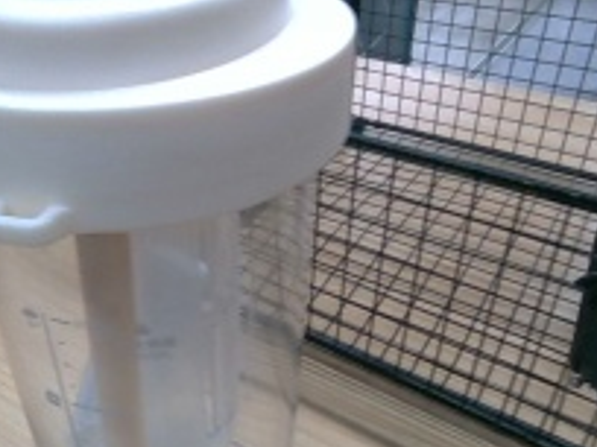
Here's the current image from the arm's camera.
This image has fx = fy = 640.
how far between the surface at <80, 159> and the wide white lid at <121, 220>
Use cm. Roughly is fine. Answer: 1 cm
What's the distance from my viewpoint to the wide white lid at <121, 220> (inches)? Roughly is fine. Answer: 4 in
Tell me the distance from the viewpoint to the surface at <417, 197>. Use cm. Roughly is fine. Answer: 38 cm
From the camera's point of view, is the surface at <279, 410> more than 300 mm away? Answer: no
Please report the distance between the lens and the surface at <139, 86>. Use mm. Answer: 88 mm
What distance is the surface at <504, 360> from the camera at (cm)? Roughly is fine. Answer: 27 cm
